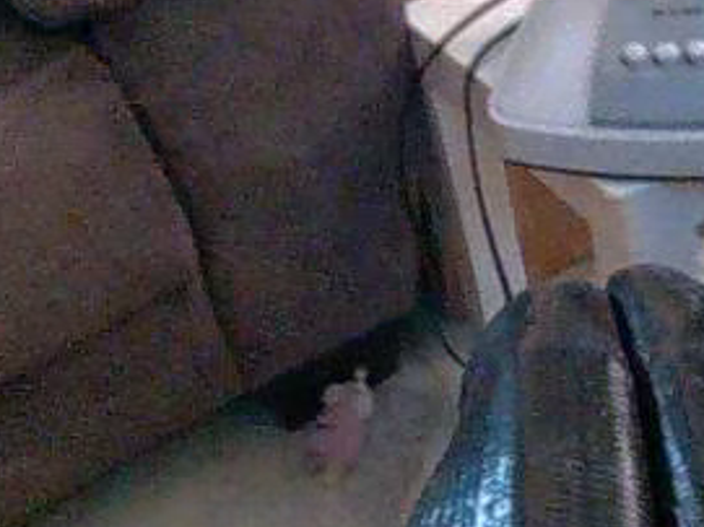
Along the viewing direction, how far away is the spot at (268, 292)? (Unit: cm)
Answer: 83cm from the camera.
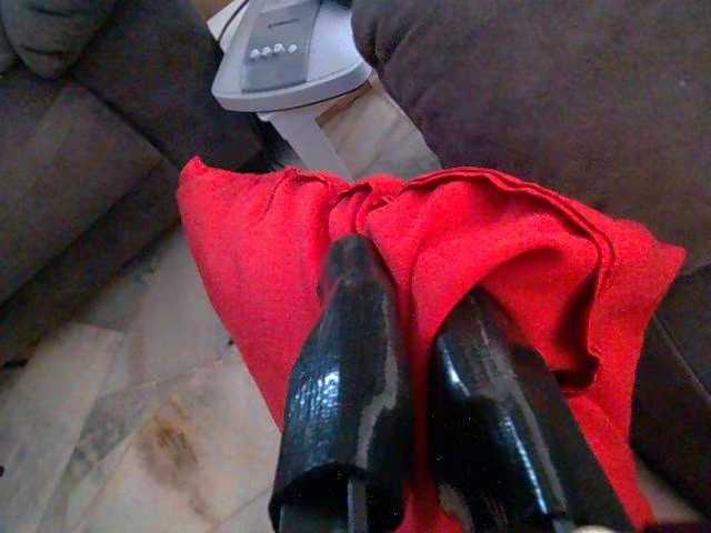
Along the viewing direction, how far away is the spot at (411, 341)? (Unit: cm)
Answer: 7cm from the camera.
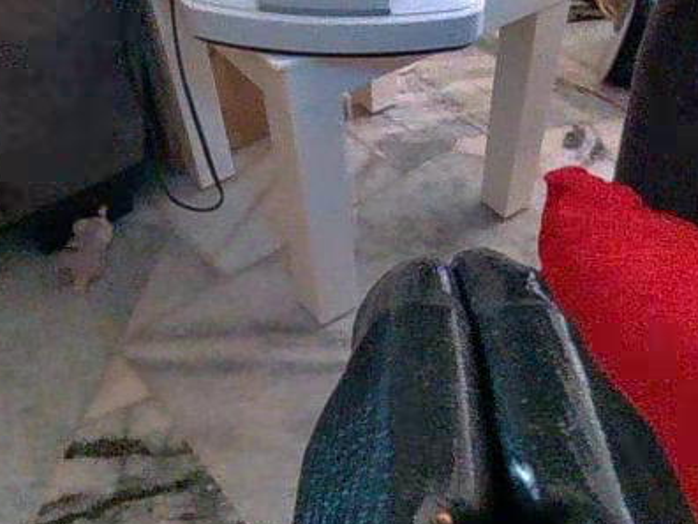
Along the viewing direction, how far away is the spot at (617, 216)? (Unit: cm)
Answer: 31cm from the camera.
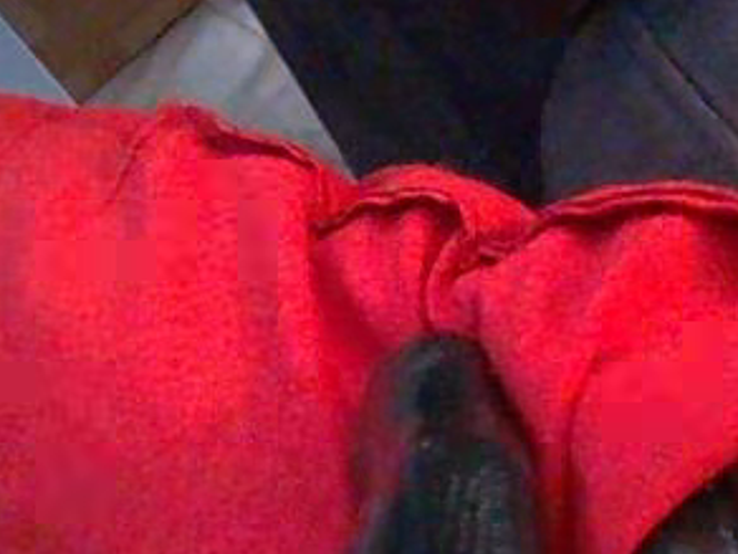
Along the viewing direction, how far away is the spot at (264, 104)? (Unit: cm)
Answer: 90cm from the camera.
